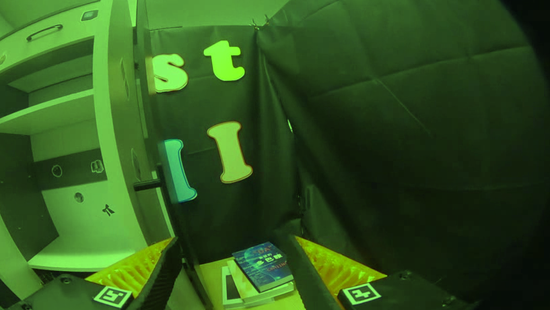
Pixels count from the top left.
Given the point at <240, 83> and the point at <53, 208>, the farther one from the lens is the point at <240, 83>.
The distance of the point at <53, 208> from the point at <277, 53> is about 1.200 metres.
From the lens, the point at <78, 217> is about 0.442 metres away.
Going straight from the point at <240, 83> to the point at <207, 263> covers 1.034 metres.
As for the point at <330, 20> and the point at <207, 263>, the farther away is the point at <207, 263>.
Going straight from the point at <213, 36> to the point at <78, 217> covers 1.142 metres.
